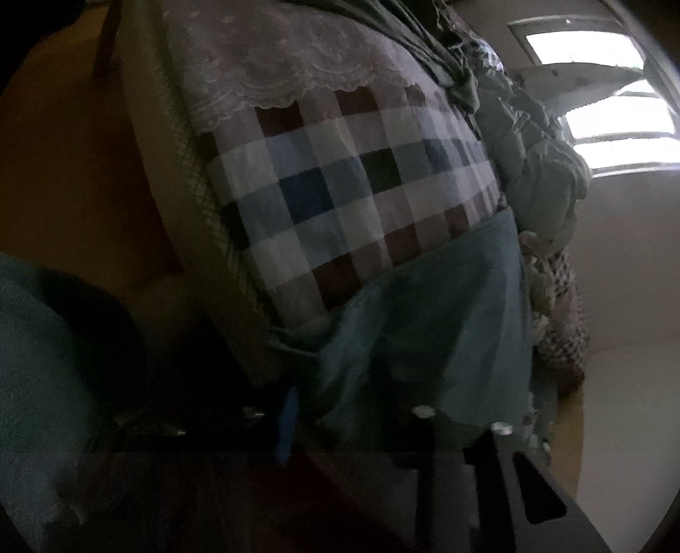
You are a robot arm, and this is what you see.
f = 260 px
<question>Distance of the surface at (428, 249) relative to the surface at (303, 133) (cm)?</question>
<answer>11.3 centimeters</answer>
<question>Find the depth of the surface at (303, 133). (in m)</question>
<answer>0.128 meters</answer>
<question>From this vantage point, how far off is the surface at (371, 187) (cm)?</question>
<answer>15.0 centimeters</answer>
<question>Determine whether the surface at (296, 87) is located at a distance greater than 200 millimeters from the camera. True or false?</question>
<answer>False</answer>
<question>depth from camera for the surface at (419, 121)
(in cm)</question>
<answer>15.1 centimeters</answer>
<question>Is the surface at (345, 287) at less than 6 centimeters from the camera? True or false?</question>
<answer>False</answer>
